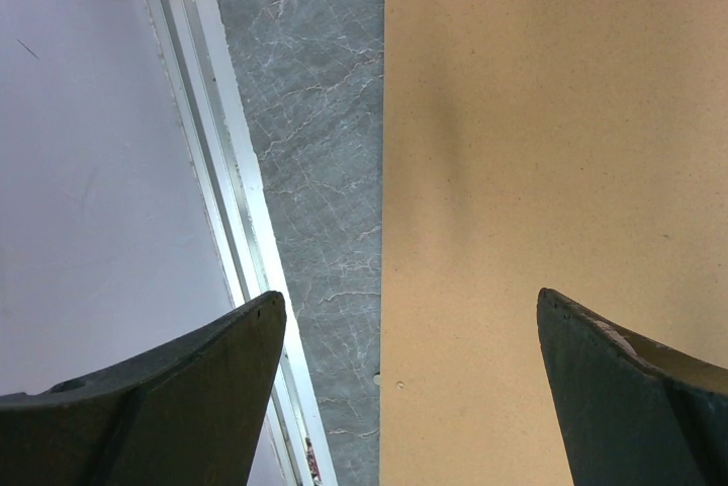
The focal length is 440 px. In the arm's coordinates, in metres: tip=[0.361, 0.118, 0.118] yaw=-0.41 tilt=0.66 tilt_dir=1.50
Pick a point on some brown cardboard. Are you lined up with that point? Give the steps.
Brown cardboard: pixel (611, 129)
Spot straight below the gripper: (456, 229)
Offset right in the picture ≈ 0.076 m
Offset up in the picture ≈ 0.055 m
Picture right, in the arm's axes = (cos(yaw), sin(yaw)) = (cos(-0.41), sin(-0.41)) = (0.917, -0.399)
Picture up, in the arm's axes = (-sin(yaw), cos(yaw)) = (0.399, 0.917)
Move = offset right * picture right + offset up * picture up = 0.076 * (0.917, -0.399) + 0.055 * (0.399, 0.917) = (0.092, 0.020) m
Goal = tip + move = (0.361, 0.118) + (0.092, 0.020) = (0.453, 0.138) m
Distance to move = sqrt(0.092^2 + 0.020^2) = 0.094 m
Lined up (within 0.02 m)? 0.094 >= 0.02, so no
